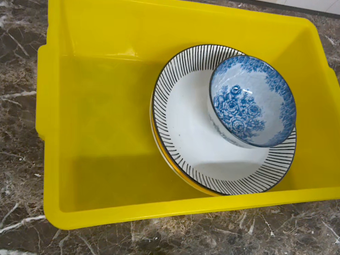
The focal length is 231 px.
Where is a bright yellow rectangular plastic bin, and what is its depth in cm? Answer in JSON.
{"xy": [184, 211], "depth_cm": 21.5}
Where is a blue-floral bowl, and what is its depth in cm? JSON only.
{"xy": [252, 105], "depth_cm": 33.3}
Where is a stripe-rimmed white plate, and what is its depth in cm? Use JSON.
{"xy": [184, 131], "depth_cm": 31.5}
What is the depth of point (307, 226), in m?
0.357
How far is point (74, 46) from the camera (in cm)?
32.0
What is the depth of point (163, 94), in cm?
30.0
